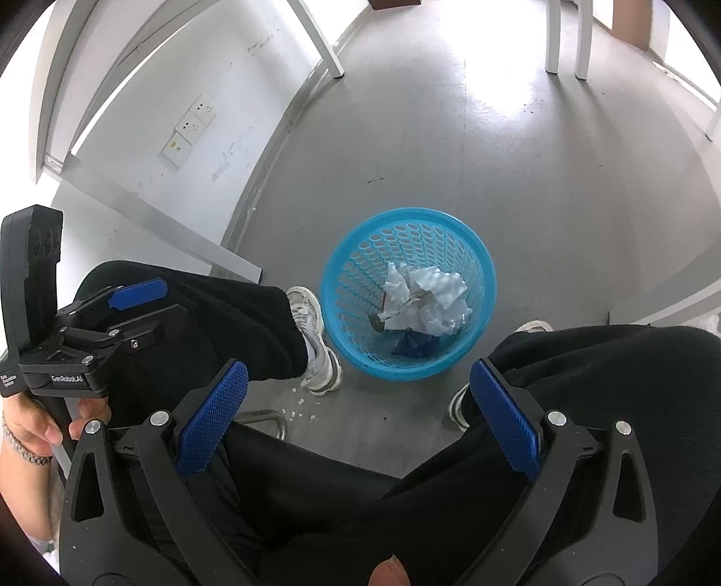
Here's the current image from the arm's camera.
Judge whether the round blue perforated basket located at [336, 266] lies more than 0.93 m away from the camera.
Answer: no
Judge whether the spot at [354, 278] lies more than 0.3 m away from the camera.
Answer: yes
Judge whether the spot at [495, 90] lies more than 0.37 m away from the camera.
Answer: yes
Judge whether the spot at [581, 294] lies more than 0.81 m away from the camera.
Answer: no
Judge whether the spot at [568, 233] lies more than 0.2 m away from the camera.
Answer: yes
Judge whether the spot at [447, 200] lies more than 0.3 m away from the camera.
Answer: yes
